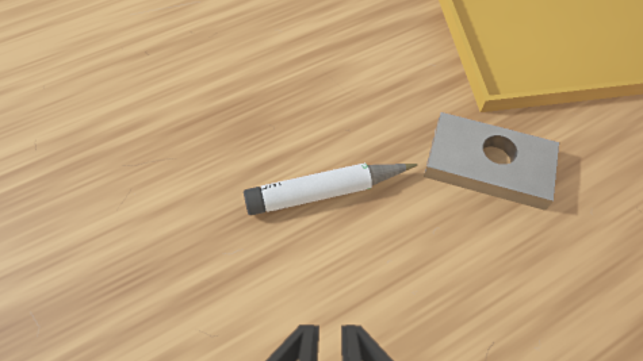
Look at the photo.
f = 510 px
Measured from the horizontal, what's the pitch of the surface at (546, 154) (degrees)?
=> 0
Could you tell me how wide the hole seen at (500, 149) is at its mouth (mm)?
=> 21
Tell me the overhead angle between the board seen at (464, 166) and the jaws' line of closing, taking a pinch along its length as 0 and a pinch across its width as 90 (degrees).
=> 17
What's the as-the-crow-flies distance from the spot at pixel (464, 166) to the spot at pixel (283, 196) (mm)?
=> 105
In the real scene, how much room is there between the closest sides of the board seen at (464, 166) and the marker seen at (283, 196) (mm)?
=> 5
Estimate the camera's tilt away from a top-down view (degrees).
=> 29
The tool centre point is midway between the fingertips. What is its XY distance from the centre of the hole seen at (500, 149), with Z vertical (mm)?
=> 166
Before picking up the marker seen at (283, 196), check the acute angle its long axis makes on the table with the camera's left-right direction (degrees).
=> 14
